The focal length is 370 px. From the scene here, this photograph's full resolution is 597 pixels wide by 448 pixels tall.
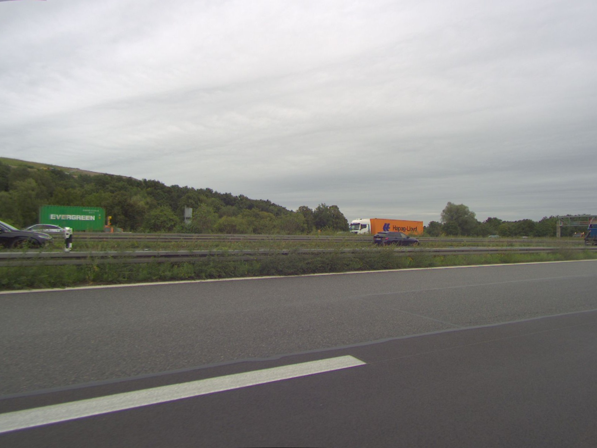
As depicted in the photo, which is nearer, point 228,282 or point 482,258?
point 228,282

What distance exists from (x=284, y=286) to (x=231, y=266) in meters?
2.06

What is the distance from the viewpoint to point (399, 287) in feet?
30.7

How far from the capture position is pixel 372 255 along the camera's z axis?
13.7 meters

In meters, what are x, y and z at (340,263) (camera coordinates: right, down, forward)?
(1.46, 1.35, 13.06)

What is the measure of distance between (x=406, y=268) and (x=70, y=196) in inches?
2999

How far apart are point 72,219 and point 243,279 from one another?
1403 inches

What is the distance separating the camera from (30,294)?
7715 millimetres

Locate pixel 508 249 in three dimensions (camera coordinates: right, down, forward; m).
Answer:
(10.85, 1.26, 19.44)

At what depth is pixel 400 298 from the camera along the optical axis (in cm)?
790

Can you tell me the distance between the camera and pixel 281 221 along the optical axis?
115 feet

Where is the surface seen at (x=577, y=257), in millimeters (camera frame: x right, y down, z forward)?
(16911, 1963, 23039)

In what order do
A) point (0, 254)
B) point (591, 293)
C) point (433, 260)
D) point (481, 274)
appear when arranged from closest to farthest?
1. point (0, 254)
2. point (591, 293)
3. point (481, 274)
4. point (433, 260)

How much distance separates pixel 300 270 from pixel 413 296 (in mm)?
4393

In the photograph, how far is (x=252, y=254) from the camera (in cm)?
1112

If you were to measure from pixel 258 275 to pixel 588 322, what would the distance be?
24.4 feet

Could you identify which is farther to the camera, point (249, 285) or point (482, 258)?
point (482, 258)

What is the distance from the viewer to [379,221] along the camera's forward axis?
63.5m

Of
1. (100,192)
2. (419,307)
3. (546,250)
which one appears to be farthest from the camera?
(100,192)

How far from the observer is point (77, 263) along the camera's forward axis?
8909 millimetres

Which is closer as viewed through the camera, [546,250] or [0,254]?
[0,254]

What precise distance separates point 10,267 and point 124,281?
2354 millimetres

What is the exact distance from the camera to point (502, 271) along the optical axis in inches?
539
